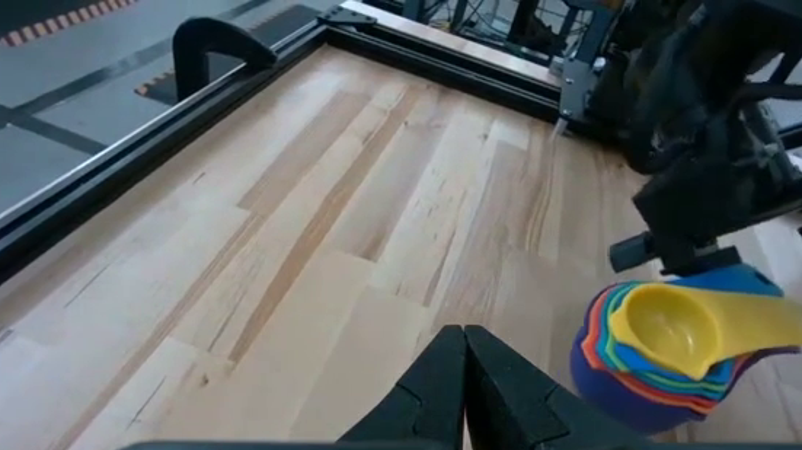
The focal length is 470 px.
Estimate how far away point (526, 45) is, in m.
2.666
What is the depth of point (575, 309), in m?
0.361
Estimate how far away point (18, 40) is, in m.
1.953
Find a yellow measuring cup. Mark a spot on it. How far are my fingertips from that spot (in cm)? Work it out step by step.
Where the fingertips would meet: at (467, 348), depth ≈ 11.0 cm
Yellow measuring cup: at (690, 326), depth ≈ 25.3 cm
Forward = object depth - fingertip depth = 25.3 - 11.0 = 14.3 cm
Right of the fingertips ≈ 13.4 cm
Down from the fingertips ≈ 1.4 cm
Straight-line distance = √(forward² + right² + down²) = √(14.3² + 13.4² + 1.4²) = 19.6 cm
